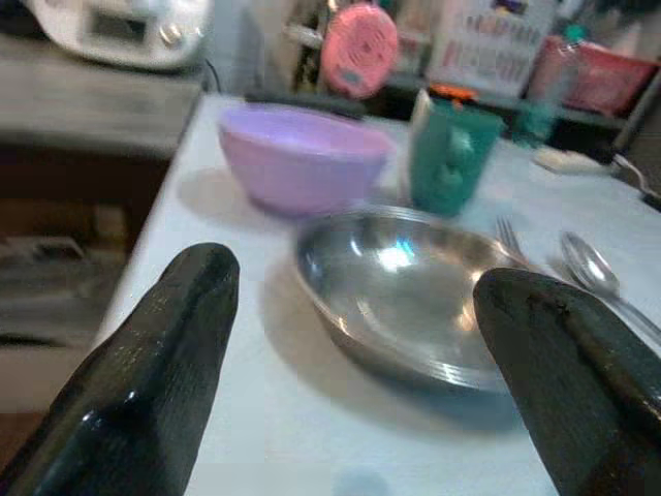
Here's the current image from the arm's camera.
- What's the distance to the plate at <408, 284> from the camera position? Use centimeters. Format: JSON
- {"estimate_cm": 26.8}
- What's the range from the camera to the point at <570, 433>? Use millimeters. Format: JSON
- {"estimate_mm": 68}
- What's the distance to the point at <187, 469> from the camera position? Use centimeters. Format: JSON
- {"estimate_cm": 7.2}
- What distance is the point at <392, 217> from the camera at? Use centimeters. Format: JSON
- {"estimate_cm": 28.8}
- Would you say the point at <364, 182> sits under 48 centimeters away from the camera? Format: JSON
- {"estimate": true}
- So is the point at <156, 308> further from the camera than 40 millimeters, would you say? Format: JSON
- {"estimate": true}
